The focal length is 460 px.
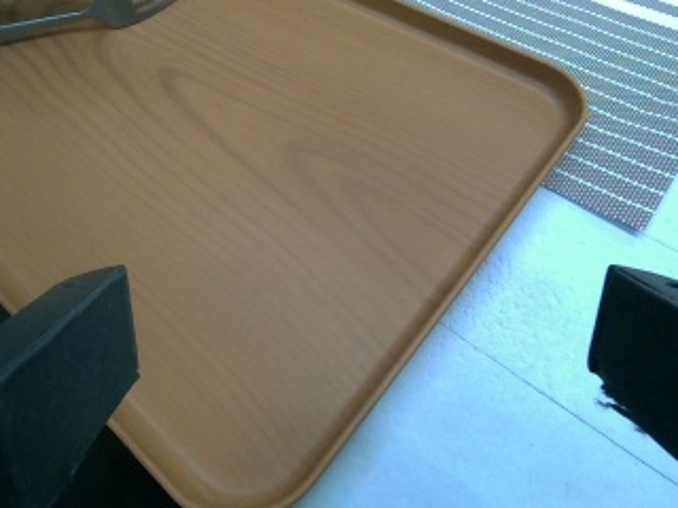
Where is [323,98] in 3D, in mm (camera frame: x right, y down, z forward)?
(-9, -86, 253)

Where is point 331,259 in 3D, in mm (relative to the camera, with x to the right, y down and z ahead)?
(-3, 2, 205)

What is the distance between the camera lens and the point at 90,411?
7.3 cm

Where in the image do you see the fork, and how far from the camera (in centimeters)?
(20,26), 29.2 centimeters

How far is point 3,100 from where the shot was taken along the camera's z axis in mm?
261

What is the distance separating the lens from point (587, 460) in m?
0.167

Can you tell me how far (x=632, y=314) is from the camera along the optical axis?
85 millimetres

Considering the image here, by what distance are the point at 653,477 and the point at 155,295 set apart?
202mm

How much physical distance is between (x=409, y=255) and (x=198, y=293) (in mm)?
94

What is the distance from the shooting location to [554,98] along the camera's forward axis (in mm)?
245

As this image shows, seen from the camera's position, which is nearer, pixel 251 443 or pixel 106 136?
pixel 251 443

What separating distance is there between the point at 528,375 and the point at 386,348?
5.6cm

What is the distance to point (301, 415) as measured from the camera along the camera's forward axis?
172 millimetres

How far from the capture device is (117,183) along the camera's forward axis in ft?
0.750

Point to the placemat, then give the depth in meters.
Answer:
(653,96), 0.251 meters

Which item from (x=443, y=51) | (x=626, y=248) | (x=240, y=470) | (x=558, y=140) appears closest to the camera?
(x=240, y=470)

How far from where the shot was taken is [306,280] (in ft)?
0.656

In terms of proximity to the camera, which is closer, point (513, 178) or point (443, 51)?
point (513, 178)

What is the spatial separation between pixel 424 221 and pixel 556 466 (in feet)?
0.357
